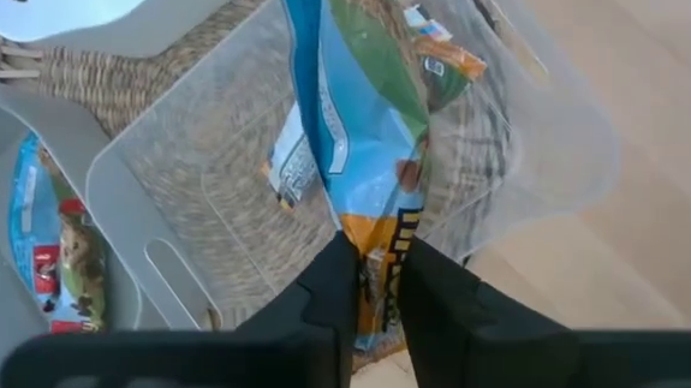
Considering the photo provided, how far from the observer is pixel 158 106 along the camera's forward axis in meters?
0.260

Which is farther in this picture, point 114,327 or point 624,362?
point 114,327

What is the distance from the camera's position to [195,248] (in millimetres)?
261

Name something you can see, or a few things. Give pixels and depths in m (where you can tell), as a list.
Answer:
- clear plastic bin (200,175)
- blue-and-orange shiny wrapped granola bar (361,187): 0.088 m

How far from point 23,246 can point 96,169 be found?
0.240ft

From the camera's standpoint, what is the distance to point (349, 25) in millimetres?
88

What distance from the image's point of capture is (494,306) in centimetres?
6.5

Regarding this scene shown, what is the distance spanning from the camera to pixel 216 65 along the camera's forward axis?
0.251 metres

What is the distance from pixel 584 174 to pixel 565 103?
0.139 feet

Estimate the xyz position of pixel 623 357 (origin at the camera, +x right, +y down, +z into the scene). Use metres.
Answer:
(0.025, 0.015, 0.035)

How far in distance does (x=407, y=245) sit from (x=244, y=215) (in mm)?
177

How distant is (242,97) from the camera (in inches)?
9.79

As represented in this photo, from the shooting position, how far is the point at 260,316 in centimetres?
6.1

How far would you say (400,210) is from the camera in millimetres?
84

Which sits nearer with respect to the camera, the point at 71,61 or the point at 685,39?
the point at 685,39

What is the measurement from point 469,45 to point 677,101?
0.118 metres

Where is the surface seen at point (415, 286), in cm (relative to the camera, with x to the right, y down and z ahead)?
(1.5, 2.0, 8.4)

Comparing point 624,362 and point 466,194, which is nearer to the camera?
point 624,362
